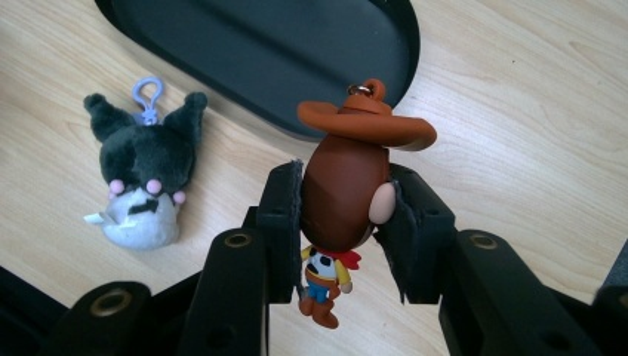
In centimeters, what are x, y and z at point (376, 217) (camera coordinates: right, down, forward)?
(1.8, 1.1, 9.2)

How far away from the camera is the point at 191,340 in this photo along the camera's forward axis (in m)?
0.047

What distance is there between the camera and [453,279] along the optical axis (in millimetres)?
70

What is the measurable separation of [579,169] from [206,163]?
0.327 meters

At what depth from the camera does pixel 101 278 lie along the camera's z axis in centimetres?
28.5

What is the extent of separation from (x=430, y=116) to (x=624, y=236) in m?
0.193

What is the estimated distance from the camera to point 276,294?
0.080m

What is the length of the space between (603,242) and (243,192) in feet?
1.028

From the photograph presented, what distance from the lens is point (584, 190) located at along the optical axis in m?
0.276

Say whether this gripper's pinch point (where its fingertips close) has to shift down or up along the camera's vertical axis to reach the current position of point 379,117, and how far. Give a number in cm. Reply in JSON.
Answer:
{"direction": "up", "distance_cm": 2.2}

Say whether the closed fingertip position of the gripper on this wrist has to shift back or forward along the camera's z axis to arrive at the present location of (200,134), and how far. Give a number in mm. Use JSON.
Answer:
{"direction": "forward", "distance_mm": 153}

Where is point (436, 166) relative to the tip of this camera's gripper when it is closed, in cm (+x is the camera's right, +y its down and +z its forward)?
(9.8, -1.6, 16.8)

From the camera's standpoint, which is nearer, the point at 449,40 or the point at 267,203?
the point at 267,203

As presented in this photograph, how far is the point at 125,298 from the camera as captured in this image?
57 millimetres

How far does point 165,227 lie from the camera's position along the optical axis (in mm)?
248

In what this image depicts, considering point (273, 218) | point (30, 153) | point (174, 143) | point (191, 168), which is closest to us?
point (273, 218)

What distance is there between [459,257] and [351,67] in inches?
9.60

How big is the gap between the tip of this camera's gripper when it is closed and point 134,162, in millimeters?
193

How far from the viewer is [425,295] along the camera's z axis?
0.264ft

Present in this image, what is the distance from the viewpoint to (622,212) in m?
0.275

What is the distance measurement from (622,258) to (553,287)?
0.066 meters

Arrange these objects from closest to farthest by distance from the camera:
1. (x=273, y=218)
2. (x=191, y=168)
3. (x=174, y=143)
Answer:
(x=273, y=218), (x=174, y=143), (x=191, y=168)

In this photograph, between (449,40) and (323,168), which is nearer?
(323,168)

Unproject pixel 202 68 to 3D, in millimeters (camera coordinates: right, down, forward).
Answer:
(-100, -98, 288)

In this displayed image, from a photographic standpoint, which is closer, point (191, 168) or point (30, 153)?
point (191, 168)

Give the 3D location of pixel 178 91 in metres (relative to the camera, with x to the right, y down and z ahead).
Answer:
(-0.122, -0.078, 0.291)

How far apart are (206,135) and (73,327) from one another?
0.252 metres
